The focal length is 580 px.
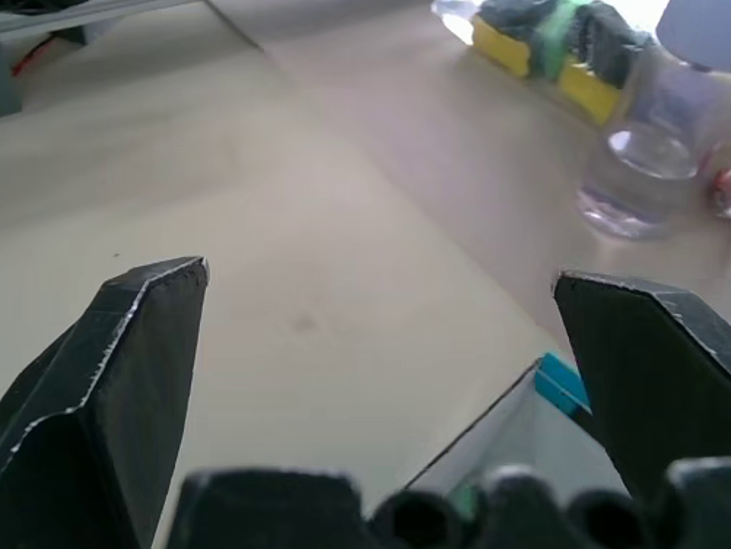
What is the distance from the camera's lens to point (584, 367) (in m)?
0.10

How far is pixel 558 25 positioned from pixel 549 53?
0.02 metres

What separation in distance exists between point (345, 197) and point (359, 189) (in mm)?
13

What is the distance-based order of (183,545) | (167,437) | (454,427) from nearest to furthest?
1. (183,545)
2. (167,437)
3. (454,427)

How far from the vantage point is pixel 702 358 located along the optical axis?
2.66 inches

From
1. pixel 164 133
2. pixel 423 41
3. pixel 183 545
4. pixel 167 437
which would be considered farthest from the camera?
pixel 423 41

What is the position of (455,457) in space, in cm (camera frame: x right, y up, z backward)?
(3.9, -7.9, -25.5)

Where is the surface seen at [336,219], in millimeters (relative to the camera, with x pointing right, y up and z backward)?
(-18, 34, -354)

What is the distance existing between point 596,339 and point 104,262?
0.28 metres

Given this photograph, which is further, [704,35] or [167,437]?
[704,35]

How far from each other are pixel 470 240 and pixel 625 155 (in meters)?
0.10

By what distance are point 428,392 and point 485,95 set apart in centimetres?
28.6

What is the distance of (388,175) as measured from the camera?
1.274 feet

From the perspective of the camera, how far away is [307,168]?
0.38 m

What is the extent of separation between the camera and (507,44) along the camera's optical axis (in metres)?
0.48

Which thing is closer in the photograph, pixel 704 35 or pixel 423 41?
pixel 704 35

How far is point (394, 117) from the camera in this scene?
17.09 inches

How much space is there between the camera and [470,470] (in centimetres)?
25.2

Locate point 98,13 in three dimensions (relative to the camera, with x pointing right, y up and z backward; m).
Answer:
(-0.179, 0.175, -0.371)

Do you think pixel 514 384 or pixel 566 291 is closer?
pixel 566 291

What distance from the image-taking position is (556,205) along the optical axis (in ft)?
1.27

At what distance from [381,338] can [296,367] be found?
47mm

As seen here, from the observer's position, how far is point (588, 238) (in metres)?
0.37
